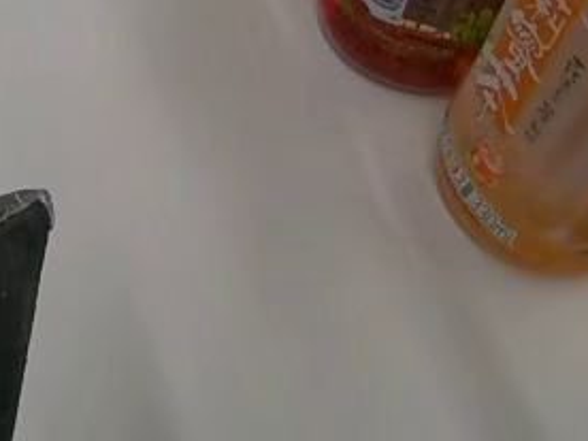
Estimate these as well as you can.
Work out how far the spot at pixel (156,416) is from the spot at pixel (203,303). Measure in millimetres. Answer: ~29 millimeters
How far away does the spot at pixel (420,37) sit from the point where this was shot? Measure in millimetres. Answer: ~215 millimeters
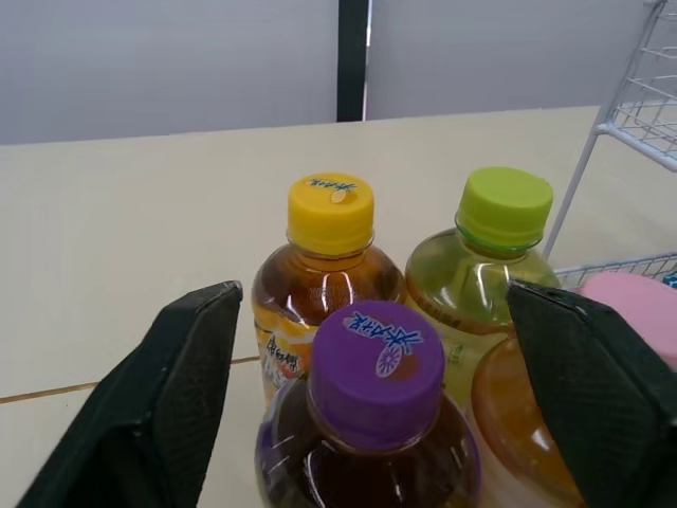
Work out how far the spot at pixel (388,113) is from the spot at pixel (488,386). Measure in millimetres. Answer: ~733 millimeters
How far away does the spot at pixel (488,386) sit from the point where this was shot? Measure in millimetres. Answer: ~117 millimeters
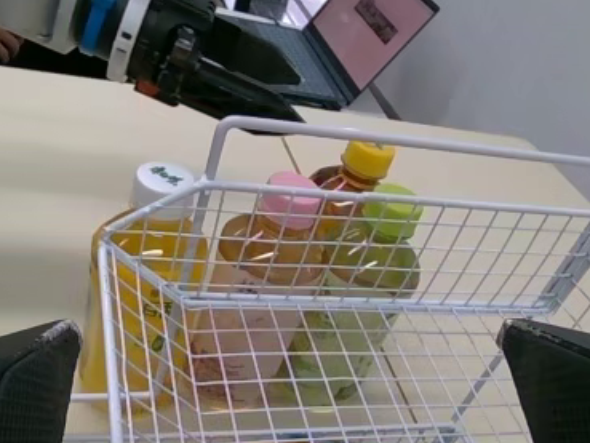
Work out how far the spot at pixel (181,39) is from the spot at pixel (374,69). Measure in millimetres. Answer: ~883 millimeters
How far away does the spot at pixel (279,288) sit from the point where this was shot? Measure in millimetres. Answer: ~316 millimeters
